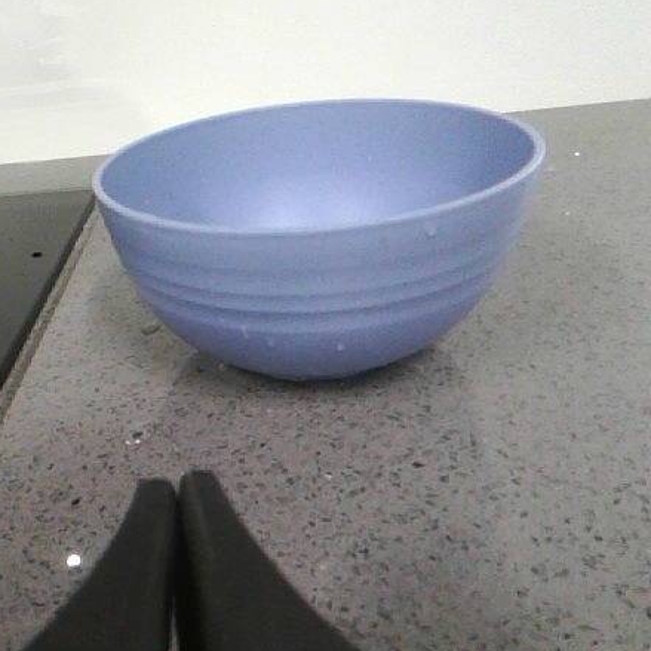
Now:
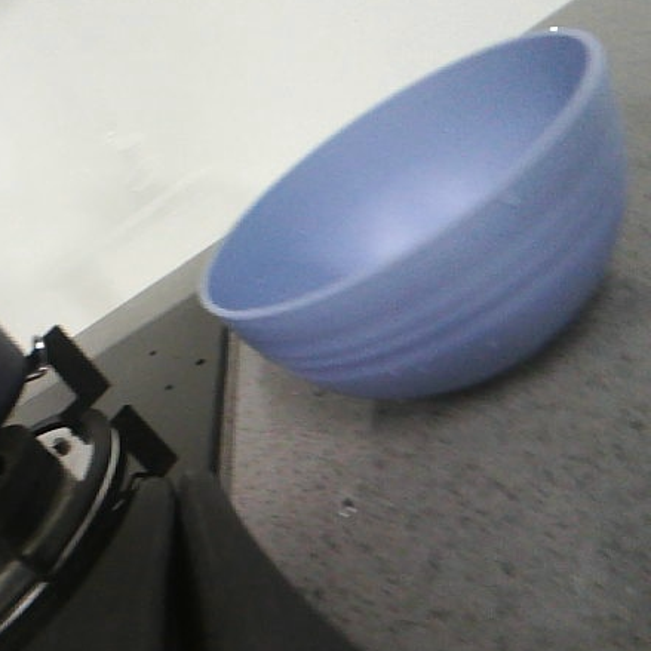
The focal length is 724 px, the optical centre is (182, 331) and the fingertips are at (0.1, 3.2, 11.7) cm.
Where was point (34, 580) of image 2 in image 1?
out of view
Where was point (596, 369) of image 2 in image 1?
[401, 409]
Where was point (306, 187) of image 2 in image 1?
[225, 138]
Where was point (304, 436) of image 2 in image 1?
[117, 363]
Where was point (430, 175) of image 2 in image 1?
[335, 187]
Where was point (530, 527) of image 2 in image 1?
[297, 512]
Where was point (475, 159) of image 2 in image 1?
[379, 194]
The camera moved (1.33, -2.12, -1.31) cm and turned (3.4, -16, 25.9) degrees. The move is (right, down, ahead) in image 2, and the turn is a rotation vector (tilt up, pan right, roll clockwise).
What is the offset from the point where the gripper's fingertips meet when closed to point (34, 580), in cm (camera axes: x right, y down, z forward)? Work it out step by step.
Match in image 1: out of view, so can't triangulate
Depth by eye: about 31.7 cm
Right of the camera = (x - centre x) * depth / focal length = (34 - 182) * 31.7 / 724 = -6.5 cm
Down from the camera = (y - centre y) * depth / focal length = (580 - 331) * 31.7 / 724 = 10.9 cm
Offset = (right, down, depth) - fingertips = (-6.5, 10.9, 31.7) - (0.1, 3.2, 11.7) = (-6.6, 7.7, 20.0) cm
Between the fingers? no
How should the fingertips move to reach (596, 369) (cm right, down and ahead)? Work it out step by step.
Match in image 1: (401, 409)
Lens distortion: small
With the camera's turn undone = (401, 409) rotated by (-3.4, 16, -25.9) degrees = (669, 297)
Parallax in x = 669 - 596 = 73 px
Pixels from centre = 669 - 182 = 487 px
Depth = (focal length * move right - pixels from centre * move ahead) / parallax = (724 * 1.33 - 487 * (-1.31)) / 73 = (962.92 - (-637.97)) / 73 = 1600.89 / 73 = 21.9 cm
Right of the camera = (x - centre x) * depth / focal length = (596 - 182) * 21.9 / 724 = 12.5 cm
Down from the camera = (y - centre y) * depth / focal length = (369 - 331) * 21.9 / 724 = 1.1 cm
Offset = (right, down, depth) - fingertips = (12.5, 1.1, 21.9) - (0.1, 3.2, 11.7) = (12.4, -2.1, 10.2) cm
Between the fingers? no
